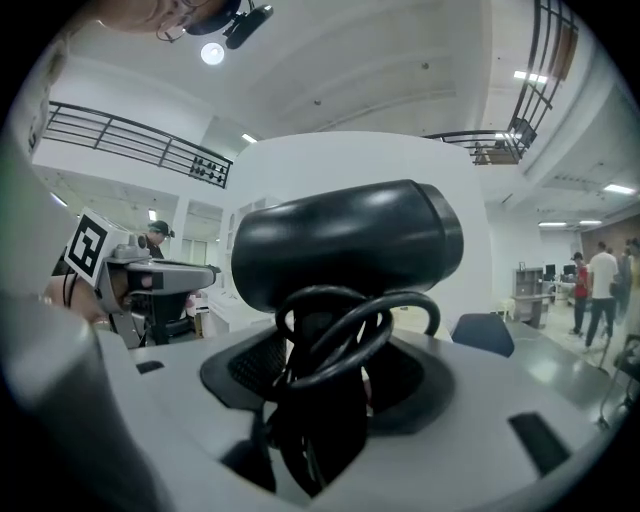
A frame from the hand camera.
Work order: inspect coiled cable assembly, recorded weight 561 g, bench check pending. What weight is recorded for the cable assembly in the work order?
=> 561 g
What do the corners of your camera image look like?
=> Dark, with fisheye vignetting
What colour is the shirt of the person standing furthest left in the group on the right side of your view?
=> Red
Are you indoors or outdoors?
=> Indoors
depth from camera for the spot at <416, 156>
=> Roughly 0.90 metres
